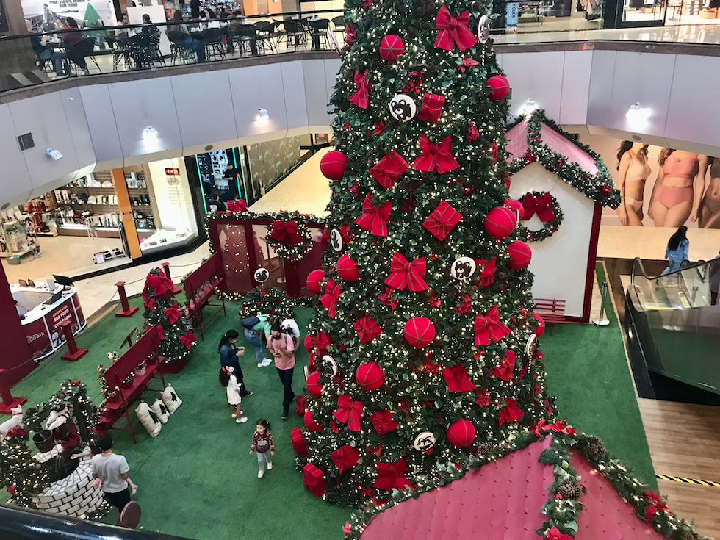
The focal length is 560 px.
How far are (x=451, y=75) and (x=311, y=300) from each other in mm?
6513

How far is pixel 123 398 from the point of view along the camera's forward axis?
24.8 feet

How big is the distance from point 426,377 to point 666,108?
7.51 metres

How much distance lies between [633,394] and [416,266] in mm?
4775

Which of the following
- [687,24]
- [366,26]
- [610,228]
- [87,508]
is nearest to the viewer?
[366,26]

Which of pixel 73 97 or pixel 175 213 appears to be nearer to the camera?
pixel 73 97

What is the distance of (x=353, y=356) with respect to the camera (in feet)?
18.8

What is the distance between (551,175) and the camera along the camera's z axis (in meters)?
8.96

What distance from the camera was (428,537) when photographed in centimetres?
347

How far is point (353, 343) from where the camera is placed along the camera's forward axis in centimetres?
574

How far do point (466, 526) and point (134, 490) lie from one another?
15.7ft

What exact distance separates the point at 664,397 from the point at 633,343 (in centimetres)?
147

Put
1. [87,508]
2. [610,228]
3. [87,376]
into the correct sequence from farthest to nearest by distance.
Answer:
[610,228]
[87,376]
[87,508]

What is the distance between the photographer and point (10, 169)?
905cm

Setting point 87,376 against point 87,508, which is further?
point 87,376

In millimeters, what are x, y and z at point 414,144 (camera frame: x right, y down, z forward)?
(493, -1147, 5086)

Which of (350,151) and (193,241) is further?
(193,241)

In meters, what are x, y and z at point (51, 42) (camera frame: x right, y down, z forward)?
(-5.49, -4.05, 9.91)

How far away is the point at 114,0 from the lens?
15.0 meters

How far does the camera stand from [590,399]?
794 cm

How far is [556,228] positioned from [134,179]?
32.9 ft

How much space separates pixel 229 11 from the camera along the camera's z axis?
1586cm

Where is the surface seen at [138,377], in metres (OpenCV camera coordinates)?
(-3.19, 1.54, 8.02)
